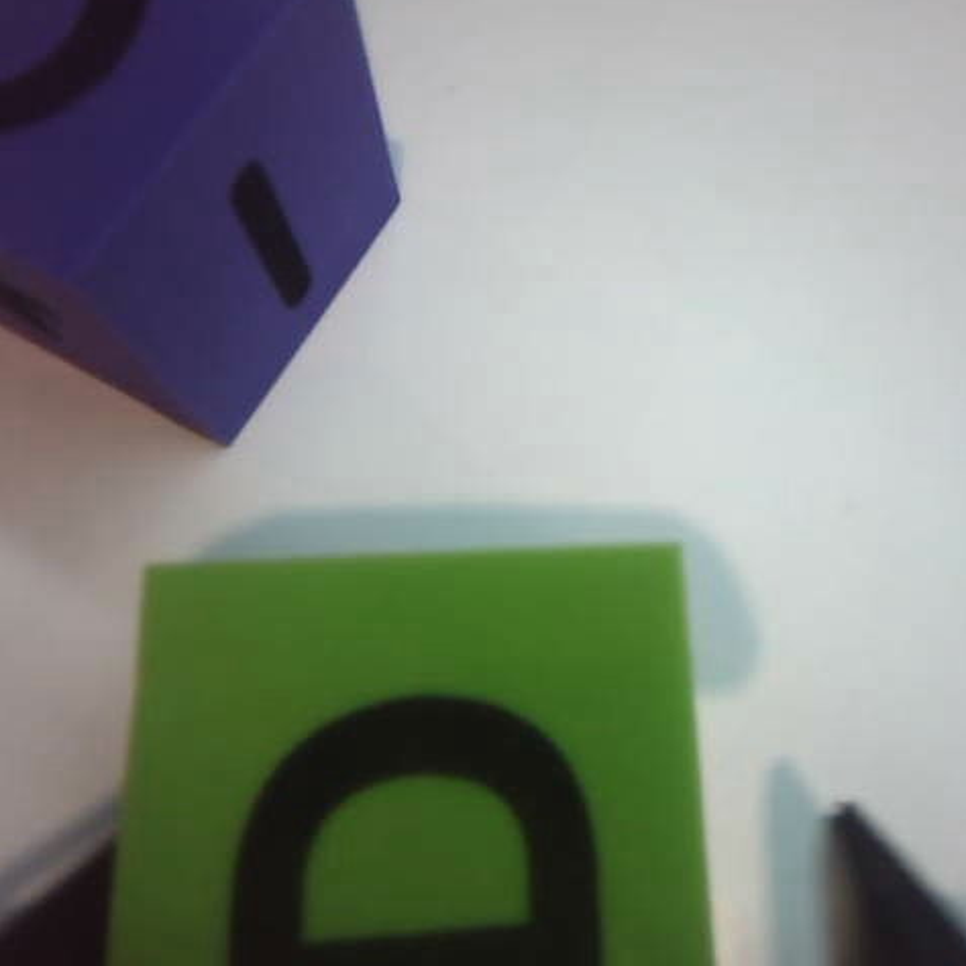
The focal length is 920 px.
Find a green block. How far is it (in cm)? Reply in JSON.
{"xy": [406, 757], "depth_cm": 8.3}
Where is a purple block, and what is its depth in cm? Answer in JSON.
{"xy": [166, 180], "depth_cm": 9.9}
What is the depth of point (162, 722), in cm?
8.3
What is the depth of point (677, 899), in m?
0.081
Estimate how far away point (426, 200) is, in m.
0.156
